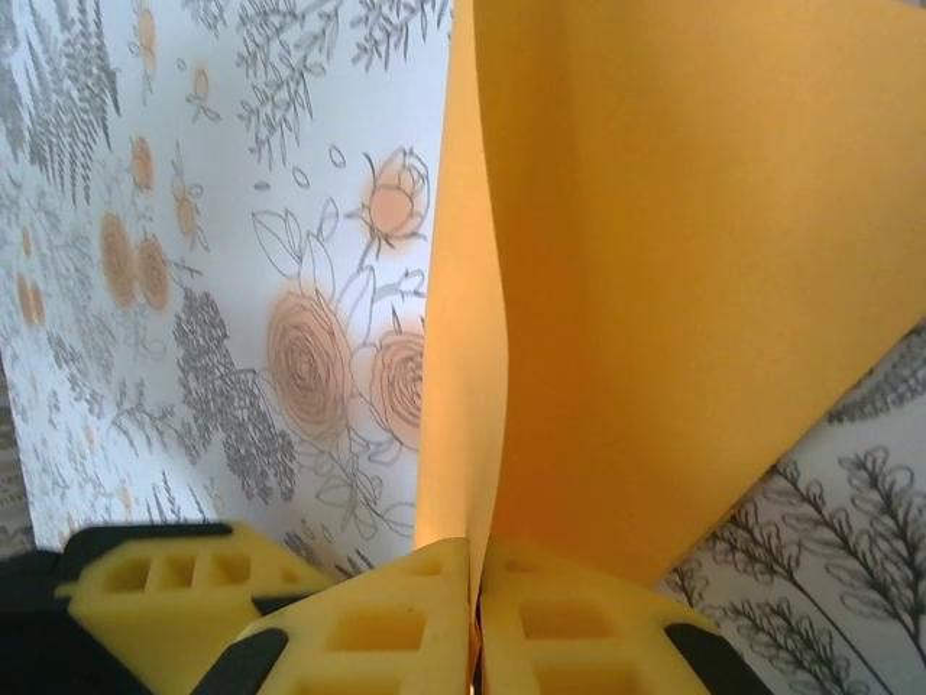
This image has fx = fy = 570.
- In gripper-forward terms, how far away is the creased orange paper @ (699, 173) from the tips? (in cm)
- The fingertips would come level with the creased orange paper @ (699, 173) after a forward move of 0.6 centimeters.
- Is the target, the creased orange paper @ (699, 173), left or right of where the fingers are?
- Relative to the end effector, the creased orange paper @ (699, 173) falls on the right.
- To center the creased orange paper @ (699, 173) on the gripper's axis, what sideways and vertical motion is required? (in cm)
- To line the gripper up with the creased orange paper @ (699, 173) in its own frame, it should move 2.9 centimeters to the right and 6.1 centimeters up.
